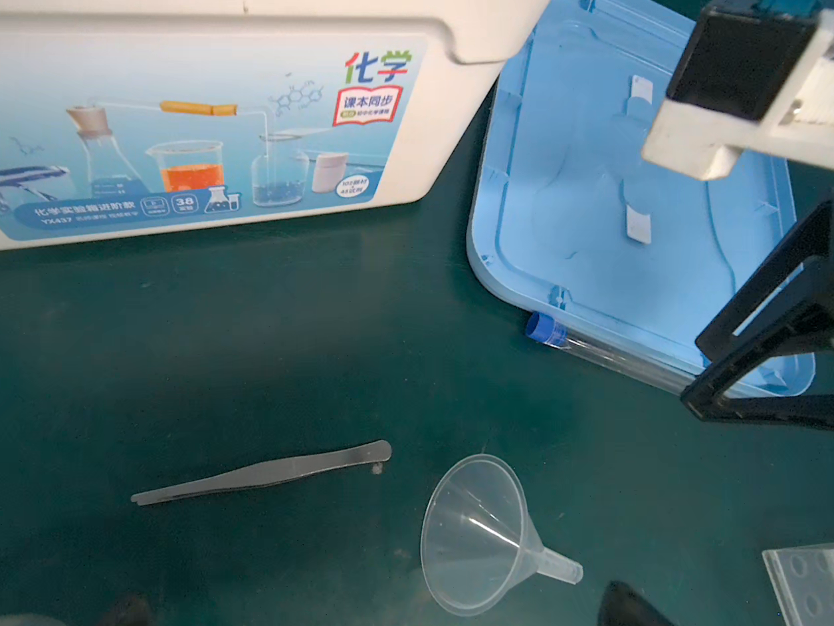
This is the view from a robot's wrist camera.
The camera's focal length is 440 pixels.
Once the picture is rotated 180 degrees, which would have the larger top-origin y pixel value, the blue lid at x=609, y=243 or the funnel at x=484, y=551?
The blue lid.

Sliding a ruler held flat across the picture from its top edge downward, which of the blue lid at x=609, y=243 or the funnel at x=484, y=551 does the ruler reach first?
The blue lid.

